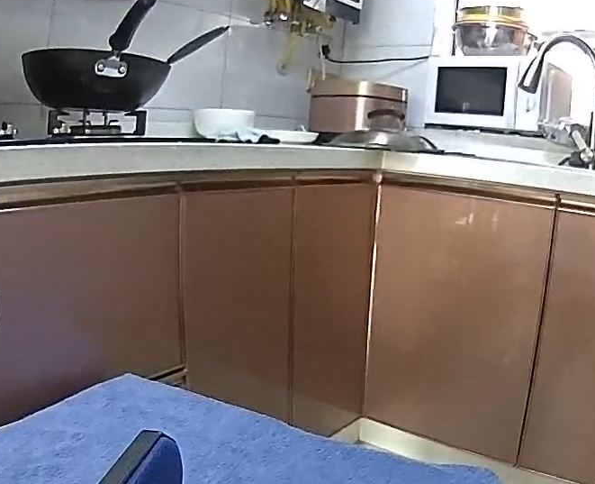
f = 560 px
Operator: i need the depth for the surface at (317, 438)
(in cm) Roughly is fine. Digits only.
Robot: 65
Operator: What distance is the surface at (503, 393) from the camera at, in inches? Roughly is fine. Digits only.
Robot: 47
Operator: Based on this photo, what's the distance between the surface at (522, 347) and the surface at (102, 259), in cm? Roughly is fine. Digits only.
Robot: 89
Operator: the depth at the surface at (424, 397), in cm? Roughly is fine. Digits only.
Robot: 133
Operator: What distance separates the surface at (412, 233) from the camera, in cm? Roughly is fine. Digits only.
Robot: 131
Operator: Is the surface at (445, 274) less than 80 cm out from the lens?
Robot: no
